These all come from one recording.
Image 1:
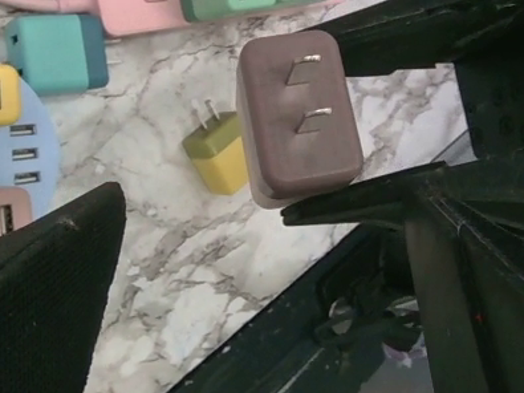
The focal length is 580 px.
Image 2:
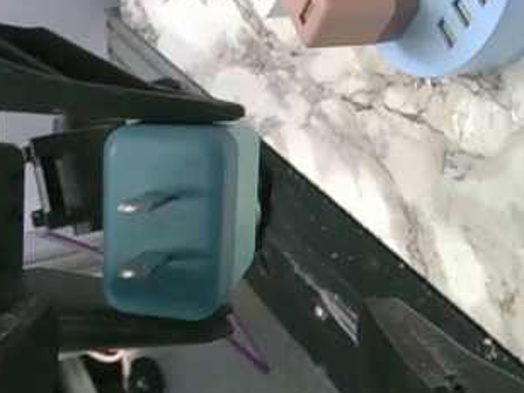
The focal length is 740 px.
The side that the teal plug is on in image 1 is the left.
